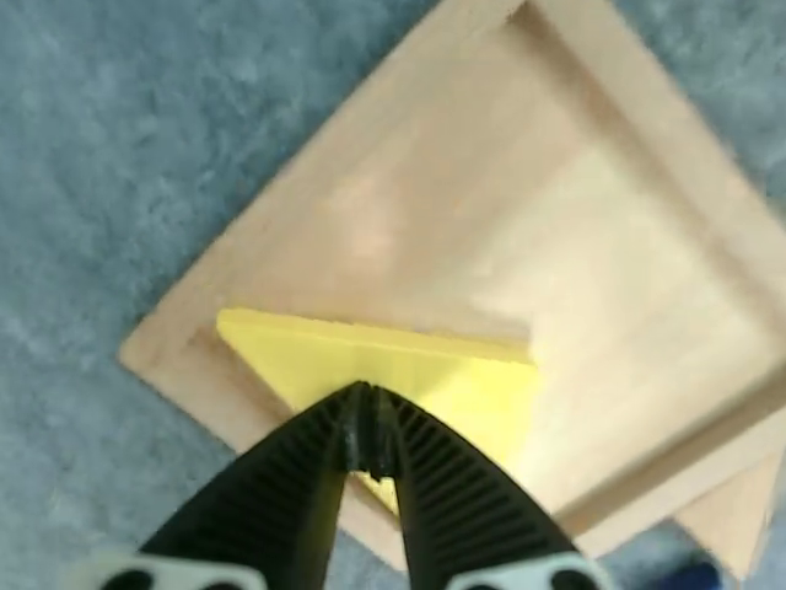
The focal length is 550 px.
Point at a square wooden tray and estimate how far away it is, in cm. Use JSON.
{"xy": [614, 235], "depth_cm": 11.7}
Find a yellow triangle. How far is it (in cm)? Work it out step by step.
Pixel: (418, 368)
Opposite edges: (216, 329), (529, 412)
Apparent size = sqrt((529 - 216)**2 + (412 - 329)**2) = 324 px
Physical size ~ 7.2 cm
Depth = focal length * physical size / apparent size = 550 * 7.2 / 324 = 12.2 cm
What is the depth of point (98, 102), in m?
0.110
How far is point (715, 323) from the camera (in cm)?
12.6
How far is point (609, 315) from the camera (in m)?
0.125
